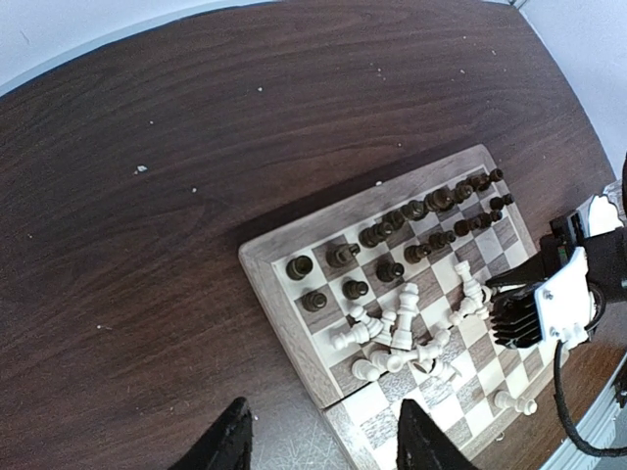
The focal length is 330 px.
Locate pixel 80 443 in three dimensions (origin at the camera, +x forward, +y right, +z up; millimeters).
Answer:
(200, -212, -174)

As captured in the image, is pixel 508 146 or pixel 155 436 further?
pixel 508 146

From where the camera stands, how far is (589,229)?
0.338 meters

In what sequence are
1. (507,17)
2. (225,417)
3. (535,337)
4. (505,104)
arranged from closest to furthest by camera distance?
1. (225,417)
2. (535,337)
3. (505,104)
4. (507,17)

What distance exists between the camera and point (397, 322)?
0.841ft

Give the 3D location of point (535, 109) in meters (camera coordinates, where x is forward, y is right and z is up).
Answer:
(0.419, 0.337, 0.214)

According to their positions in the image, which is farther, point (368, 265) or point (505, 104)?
point (505, 104)

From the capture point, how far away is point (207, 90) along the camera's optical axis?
0.288m

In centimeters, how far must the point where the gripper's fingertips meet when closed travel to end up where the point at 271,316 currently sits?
15.5

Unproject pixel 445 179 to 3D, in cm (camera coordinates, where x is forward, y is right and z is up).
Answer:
(30.7, 12.1, 6.4)

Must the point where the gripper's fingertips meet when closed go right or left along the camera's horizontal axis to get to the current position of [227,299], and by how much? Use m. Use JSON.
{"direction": "left", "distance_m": 0.079}

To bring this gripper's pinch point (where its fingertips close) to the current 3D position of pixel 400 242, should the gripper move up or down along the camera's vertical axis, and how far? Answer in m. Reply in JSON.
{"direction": "up", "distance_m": 0.055}

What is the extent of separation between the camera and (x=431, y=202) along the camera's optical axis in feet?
0.956

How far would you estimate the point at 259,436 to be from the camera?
24.4 cm

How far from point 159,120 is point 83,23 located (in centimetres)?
17.8

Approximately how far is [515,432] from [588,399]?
0.176 m

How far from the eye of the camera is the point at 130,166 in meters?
0.256

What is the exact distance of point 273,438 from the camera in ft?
0.808

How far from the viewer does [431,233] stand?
291 millimetres

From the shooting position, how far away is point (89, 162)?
246mm

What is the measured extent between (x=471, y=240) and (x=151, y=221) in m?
0.295

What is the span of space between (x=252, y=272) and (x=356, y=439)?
0.527 feet

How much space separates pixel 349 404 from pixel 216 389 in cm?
10.9

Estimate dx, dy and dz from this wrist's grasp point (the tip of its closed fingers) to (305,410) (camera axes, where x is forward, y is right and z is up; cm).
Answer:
(16.5, -1.6, -8.9)

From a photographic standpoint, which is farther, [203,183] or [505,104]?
[505,104]

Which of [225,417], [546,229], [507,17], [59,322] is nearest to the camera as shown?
[225,417]

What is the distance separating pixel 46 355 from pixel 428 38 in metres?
0.572
